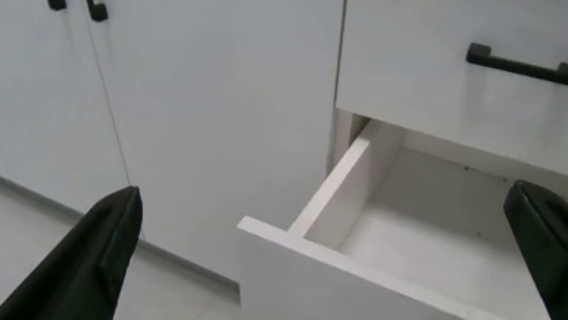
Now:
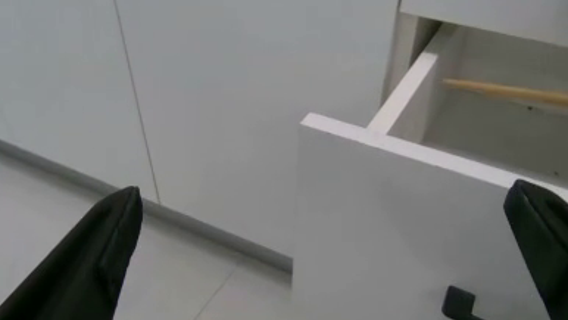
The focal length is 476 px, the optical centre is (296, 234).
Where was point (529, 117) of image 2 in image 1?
[463, 177]
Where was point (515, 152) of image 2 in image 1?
[446, 212]
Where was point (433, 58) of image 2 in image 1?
[365, 144]
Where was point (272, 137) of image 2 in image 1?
[239, 194]
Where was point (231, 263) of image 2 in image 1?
[209, 292]
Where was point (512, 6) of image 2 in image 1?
[425, 111]
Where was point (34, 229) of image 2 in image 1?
[31, 259]
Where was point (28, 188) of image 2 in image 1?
[26, 219]
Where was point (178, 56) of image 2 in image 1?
[157, 123]
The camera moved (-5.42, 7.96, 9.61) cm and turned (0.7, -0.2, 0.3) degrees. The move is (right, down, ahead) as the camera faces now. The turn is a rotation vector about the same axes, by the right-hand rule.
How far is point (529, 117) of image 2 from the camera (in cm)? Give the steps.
Match in image 1: (463, 177)
Lens distortion: small
Corrected for the turn = (463, 177) rotated by (-0.7, 0.2, -0.3) degrees = (464, 182)
Shift in x = 464 − 529 = -65 px
Pixels from centre = 464 − 296 = 168 px
Depth = (focal length × move right − pixels from centre × move ahead) / shift = (476 × (-5.42) − 168 × 9.61) / (-65) = (-2579.92 − 1614.48) / (-65) = -4194.4 / (-65) = 64.5 cm
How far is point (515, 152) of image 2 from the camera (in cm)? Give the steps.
Match in image 1: (446, 212)
Lens distortion: small
Corrected for the turn = (446, 212) rotated by (-0.7, 0.2, -0.3) degrees = (448, 217)
Shift in x = 448 − 515 = -67 px
Pixels from centre = 448 − 296 = 152 px
Depth = (focal length × move right − pixels from centre × move ahead) / shift = (476 × (-5.42) − 152 × 9.61) / (-67) = (-2579.92 − 1460.72) / (-67) = -4040.64 / (-67) = 60.3 cm
